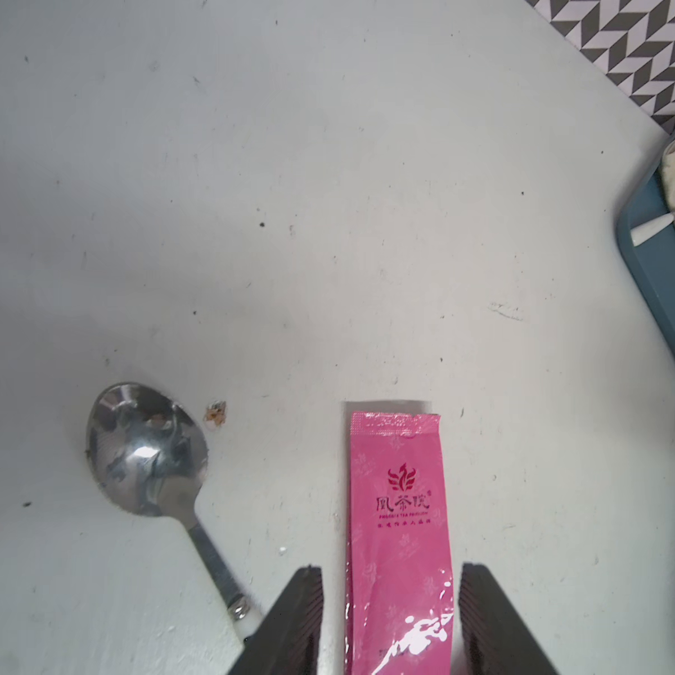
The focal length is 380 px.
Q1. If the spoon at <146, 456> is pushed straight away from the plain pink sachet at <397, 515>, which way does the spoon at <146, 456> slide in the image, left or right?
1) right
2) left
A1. 2

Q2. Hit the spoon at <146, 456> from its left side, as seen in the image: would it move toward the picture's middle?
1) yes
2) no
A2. 1

